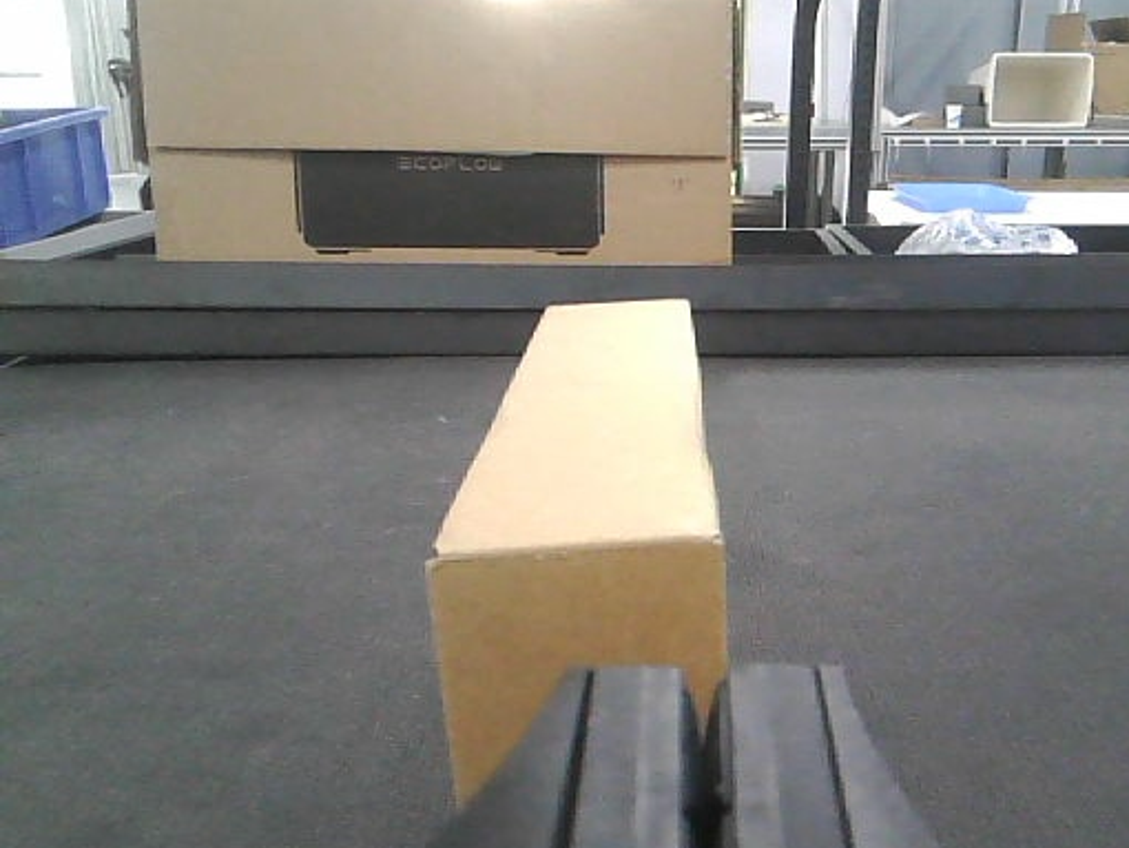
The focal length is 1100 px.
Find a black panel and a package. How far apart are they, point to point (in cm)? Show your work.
Black panel: pixel (432, 164), depth ≈ 89.9 cm
Package: pixel (581, 541), depth ≈ 19.5 cm
Offset in the image plane ≈ 30.1 cm
Depth offset = 89.9 - 19.5 = 70.4 cm
Total distance = √(offset in the image plane² + depth offset²) = √(30.1² + 70.4²) = 76.6 cm
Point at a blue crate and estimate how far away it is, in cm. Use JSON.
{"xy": [47, 164], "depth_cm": 167.9}
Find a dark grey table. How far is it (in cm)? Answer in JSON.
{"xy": [1107, 609], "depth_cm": 50.6}
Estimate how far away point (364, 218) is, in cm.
90.5
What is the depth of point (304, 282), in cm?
88.3
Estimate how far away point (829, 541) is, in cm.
57.7
